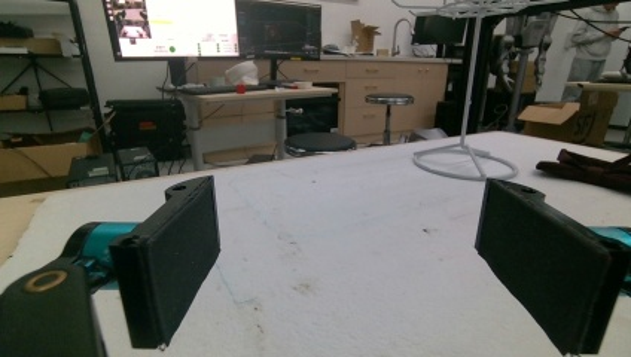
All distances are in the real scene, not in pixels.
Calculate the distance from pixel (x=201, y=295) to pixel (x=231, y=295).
1.8 centimetres
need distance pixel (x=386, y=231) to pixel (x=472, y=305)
10.4 centimetres
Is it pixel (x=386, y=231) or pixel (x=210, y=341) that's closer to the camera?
pixel (x=210, y=341)
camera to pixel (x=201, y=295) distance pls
19.5 centimetres
